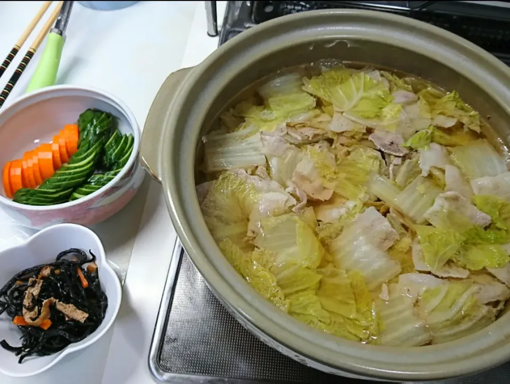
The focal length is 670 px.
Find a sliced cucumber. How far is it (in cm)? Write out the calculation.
Location: (76, 164)
Edge pixels: (40, 204), (113, 117)
Apparent size = √((113 − 40)² + (204 − 117)²) = 114 px
Actual size ≈ 9.5 cm
Distance from the camera = focal length × actual size / apparent size = 670 × 9.5 / 114 = 55.8 cm
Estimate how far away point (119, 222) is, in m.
0.58
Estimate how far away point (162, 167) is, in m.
0.45
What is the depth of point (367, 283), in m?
0.47
